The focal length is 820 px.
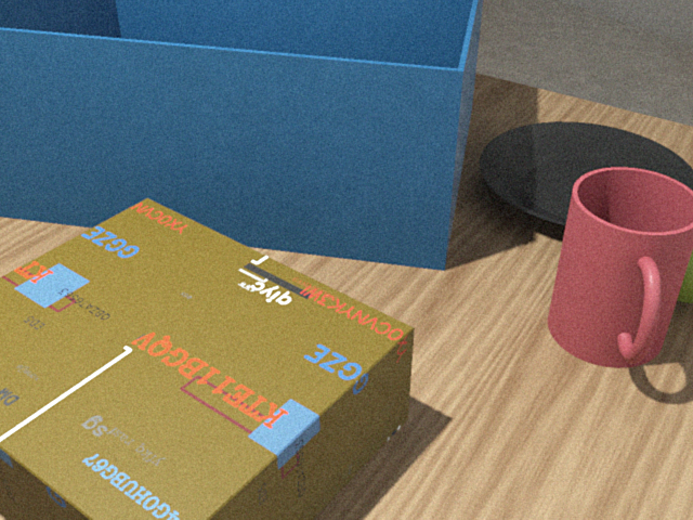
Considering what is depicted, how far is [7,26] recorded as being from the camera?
2.330 feet

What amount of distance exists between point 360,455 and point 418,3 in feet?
1.698

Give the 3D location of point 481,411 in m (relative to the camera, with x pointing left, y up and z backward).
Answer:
(-0.088, -0.099, -0.533)

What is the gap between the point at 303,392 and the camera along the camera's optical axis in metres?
0.436

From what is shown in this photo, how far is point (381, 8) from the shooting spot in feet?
2.767

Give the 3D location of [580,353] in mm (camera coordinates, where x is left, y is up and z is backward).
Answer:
(-165, -66, -570)

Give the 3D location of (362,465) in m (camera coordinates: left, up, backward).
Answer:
(-0.010, -0.124, -0.493)

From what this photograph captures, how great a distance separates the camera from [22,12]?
730 mm

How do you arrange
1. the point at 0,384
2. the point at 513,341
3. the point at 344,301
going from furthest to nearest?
the point at 513,341 → the point at 344,301 → the point at 0,384

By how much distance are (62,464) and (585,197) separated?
14.80 inches

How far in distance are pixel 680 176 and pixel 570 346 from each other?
0.262m

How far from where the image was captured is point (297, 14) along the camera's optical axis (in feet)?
2.841

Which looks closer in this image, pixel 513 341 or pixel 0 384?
pixel 0 384

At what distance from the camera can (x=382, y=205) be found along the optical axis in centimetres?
63.1

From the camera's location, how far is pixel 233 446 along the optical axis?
406 mm

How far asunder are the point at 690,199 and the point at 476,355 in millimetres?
178

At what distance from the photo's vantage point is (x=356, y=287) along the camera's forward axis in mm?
638

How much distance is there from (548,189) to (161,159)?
1.141 ft

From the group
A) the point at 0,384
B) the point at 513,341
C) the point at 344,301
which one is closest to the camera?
the point at 0,384

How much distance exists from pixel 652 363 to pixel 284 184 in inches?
11.89

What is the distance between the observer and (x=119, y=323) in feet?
1.579

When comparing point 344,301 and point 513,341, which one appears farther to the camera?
point 513,341
